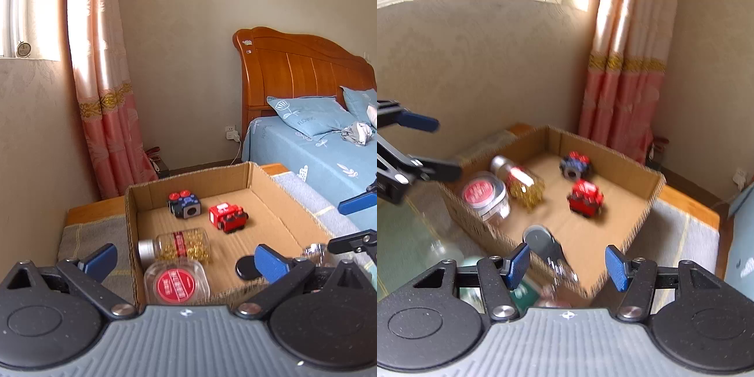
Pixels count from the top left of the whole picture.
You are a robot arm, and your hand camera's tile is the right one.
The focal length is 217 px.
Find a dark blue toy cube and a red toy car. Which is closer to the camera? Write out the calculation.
Dark blue toy cube: at (575, 165), depth ≈ 38.1 cm
Red toy car: at (586, 198), depth ≈ 32.4 cm
Depths: 32.4 < 38.1
Answer: red toy car
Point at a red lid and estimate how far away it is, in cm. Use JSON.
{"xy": [485, 194], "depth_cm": 29.3}
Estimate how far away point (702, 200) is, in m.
1.222
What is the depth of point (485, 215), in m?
0.274
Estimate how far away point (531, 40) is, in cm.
43.8
